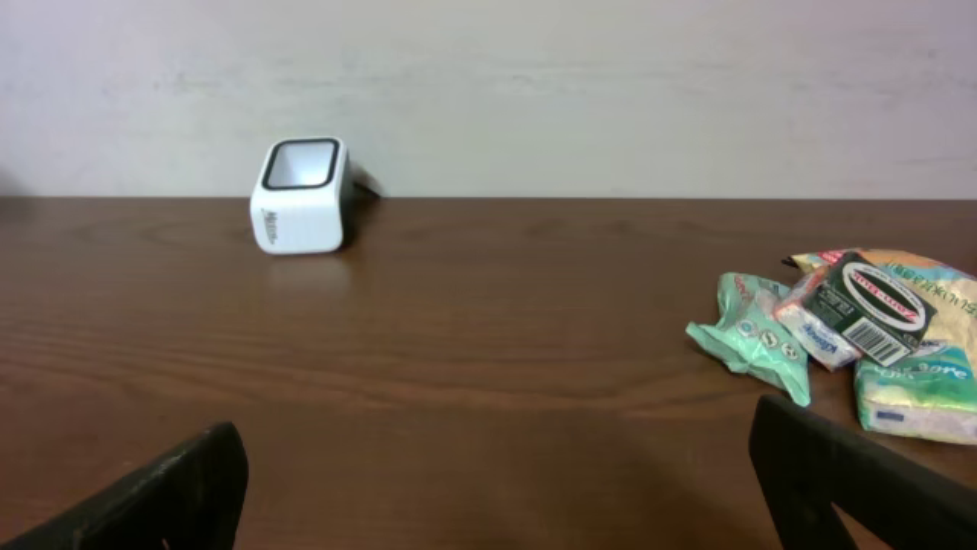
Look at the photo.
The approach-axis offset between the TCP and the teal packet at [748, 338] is 21.4 cm.
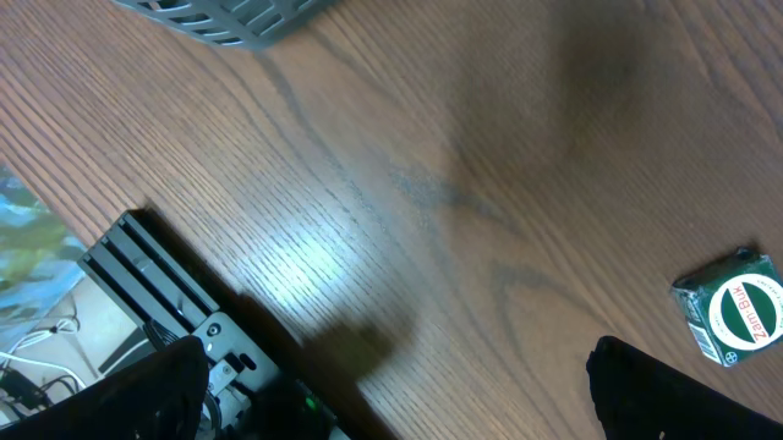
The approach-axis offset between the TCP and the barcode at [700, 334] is 15.9 cm.
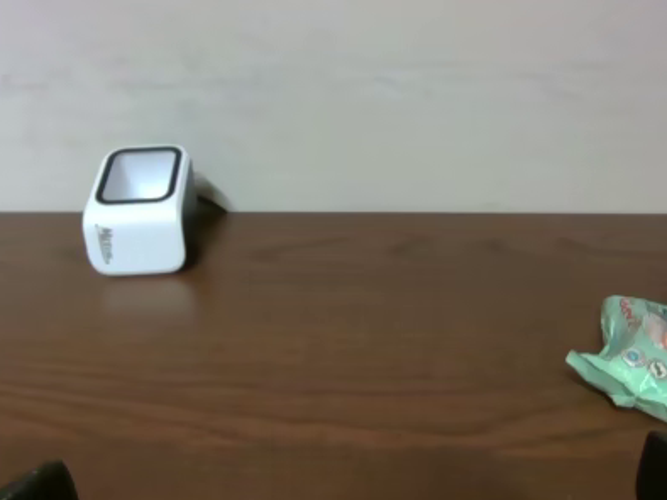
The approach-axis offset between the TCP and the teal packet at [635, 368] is 21.4 cm.
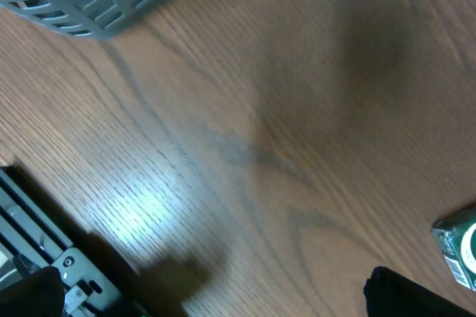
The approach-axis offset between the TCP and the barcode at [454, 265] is 15.9 cm.
